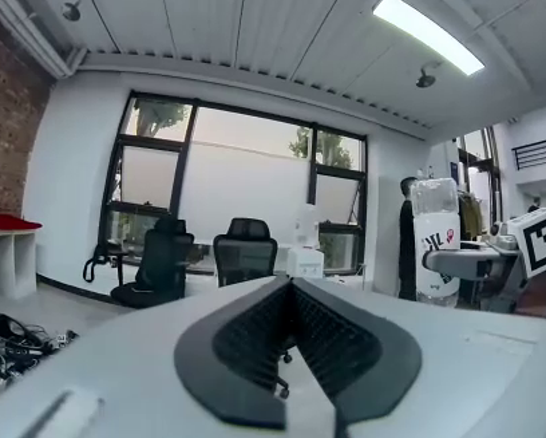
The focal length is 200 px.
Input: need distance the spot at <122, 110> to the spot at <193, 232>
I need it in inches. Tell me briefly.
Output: From the spot at <122, 110> to the spot at <193, 232> it is 72.3 inches.
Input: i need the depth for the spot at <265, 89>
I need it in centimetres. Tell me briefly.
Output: The spot at <265, 89> has a depth from the camera of 217.6 centimetres.
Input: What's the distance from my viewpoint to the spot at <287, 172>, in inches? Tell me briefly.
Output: Looking through the camera, the spot at <287, 172> is about 107.6 inches away.
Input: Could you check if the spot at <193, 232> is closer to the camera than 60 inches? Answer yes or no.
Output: No.
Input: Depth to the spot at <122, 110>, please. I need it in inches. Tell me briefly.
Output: Along the camera's viewing axis, the spot at <122, 110> is 80.1 inches out.
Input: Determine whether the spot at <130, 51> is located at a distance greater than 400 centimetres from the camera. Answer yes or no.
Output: No.
